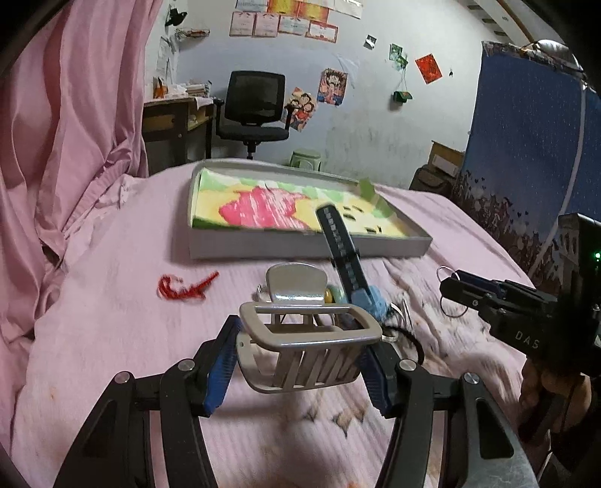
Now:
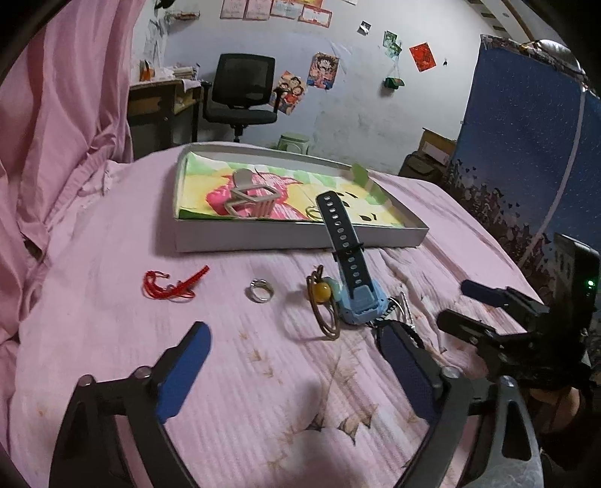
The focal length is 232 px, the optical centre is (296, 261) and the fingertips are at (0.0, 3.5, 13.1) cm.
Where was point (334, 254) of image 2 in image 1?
[333, 261]
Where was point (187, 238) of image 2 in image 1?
[200, 245]
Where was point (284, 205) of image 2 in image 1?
[292, 218]
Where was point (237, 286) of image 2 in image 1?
[243, 291]
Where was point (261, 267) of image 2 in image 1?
[267, 273]
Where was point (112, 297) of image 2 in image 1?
[127, 298]
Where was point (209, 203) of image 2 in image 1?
[221, 215]
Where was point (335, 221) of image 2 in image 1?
[333, 231]
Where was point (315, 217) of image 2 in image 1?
[318, 228]
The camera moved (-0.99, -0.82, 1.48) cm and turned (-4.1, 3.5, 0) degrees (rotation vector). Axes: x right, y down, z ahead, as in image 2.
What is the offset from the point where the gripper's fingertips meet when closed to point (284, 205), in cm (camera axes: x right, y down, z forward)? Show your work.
In image 1: (292, 218)
Lens distortion: small
Corrected for the turn = (292, 218) rotated by (4.1, -3.5, 0) degrees = (278, 200)
Parallax in x = 278 - 284 = -6 px, too small to triangulate
Estimated depth ≈ 30.1 cm
Right of the camera ≈ -1.6 cm
Down from the camera ≈ -7.5 cm
From the fingertips = (right, down, depth) - fingertips = (-1.6, -7.5, 30.1) - (0.0, 3.5, 13.1) = (-1.6, -11.0, 17.0) cm
Between the fingers? no
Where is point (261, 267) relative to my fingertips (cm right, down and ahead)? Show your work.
In image 1: (267, 273)
Lens distortion: too large to triangulate
Estimated depth ≈ 20.5 cm
Right of the camera = (x - centre x) * depth / focal length = (261 - 296) * 20.5 / 232 = -3.1 cm
Down from the camera = (y - centre y) * depth / focal length = (267 - 261) * 20.5 / 232 = 0.5 cm
From the fingertips = (right, down, depth) - fingertips = (-3.1, 0.5, 20.5) - (0.0, 3.5, 13.1) = (-3.1, -3.0, 7.4) cm
Between the fingers? no
